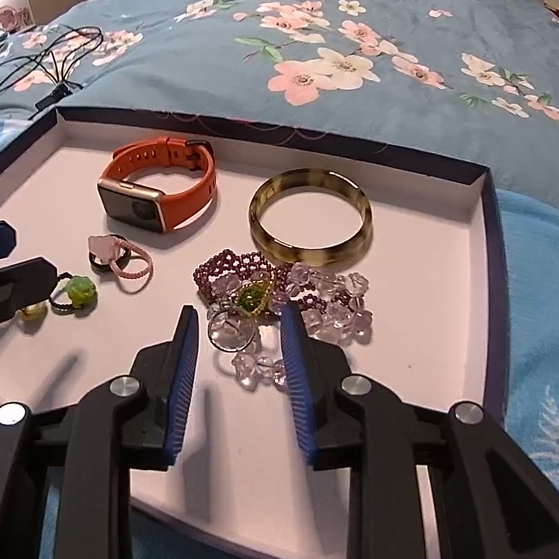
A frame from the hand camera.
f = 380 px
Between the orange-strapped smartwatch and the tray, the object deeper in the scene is the orange-strapped smartwatch.
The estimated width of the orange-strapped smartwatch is 6.4 cm.
